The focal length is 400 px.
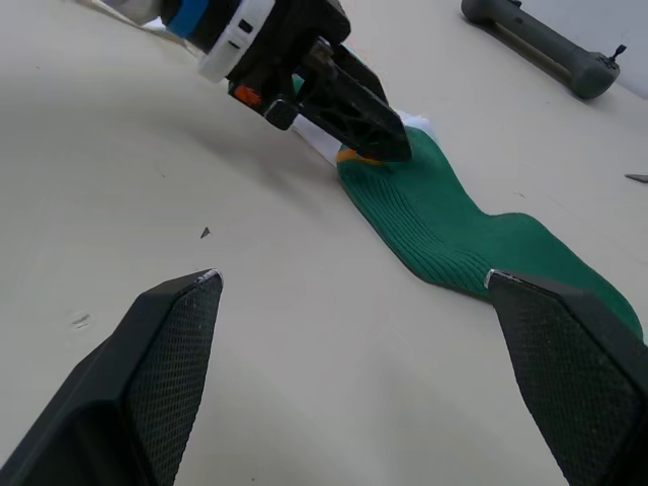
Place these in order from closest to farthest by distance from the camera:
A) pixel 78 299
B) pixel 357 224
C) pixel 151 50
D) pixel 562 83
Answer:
pixel 78 299, pixel 357 224, pixel 151 50, pixel 562 83

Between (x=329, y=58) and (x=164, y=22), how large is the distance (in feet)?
0.252

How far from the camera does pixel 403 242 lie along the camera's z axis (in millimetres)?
209

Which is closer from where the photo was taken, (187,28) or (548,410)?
(548,410)

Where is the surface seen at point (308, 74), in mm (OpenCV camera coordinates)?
(-8, -80, 189)

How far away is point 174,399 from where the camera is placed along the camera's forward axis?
72mm

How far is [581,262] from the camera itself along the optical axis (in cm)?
22.0

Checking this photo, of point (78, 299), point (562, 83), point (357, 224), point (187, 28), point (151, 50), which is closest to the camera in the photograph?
point (78, 299)

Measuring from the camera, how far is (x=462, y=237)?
0.698ft

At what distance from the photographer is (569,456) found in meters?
0.070

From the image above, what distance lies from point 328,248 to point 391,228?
4.0cm

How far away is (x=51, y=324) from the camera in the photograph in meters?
0.134

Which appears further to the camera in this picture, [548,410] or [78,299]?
[78,299]

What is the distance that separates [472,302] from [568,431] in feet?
0.448

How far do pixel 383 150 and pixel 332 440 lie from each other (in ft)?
0.497

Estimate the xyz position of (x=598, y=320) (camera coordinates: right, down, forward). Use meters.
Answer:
(0.047, 0.013, 0.067)

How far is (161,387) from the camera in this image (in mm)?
66

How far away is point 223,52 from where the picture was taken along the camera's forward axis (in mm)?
176

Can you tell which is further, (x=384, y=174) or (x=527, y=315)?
(x=384, y=174)

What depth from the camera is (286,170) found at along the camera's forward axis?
0.223 meters

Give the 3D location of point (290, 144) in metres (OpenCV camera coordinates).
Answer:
(-0.021, -0.058, 0.238)

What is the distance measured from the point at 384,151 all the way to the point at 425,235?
0.175 feet
